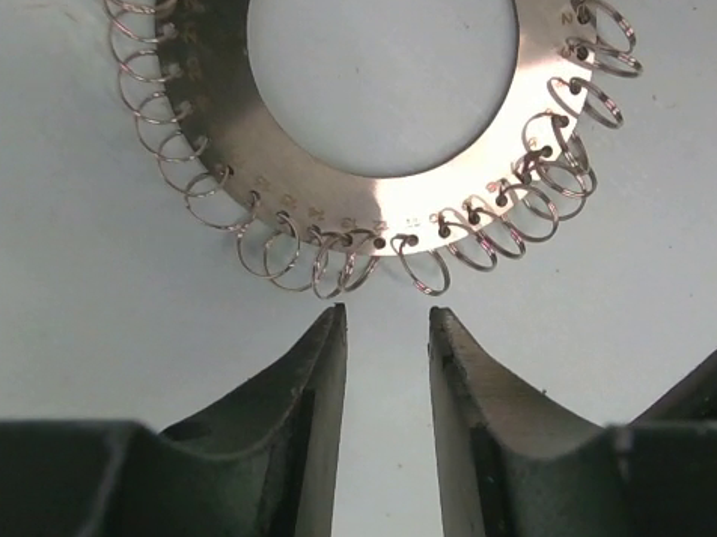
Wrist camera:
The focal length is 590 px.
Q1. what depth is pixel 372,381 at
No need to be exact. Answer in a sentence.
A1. The camera sees pixel 372,381 at a depth of 9 in.

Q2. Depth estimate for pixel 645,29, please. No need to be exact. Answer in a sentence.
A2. Looking through the camera, pixel 645,29 is about 8 in away.

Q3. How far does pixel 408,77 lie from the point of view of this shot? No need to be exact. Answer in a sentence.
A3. Pixel 408,77 has a depth from the camera of 7 in.

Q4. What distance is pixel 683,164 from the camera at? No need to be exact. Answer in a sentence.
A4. Pixel 683,164 appears at a camera distance of 8 in.

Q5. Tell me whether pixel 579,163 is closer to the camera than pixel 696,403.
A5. yes

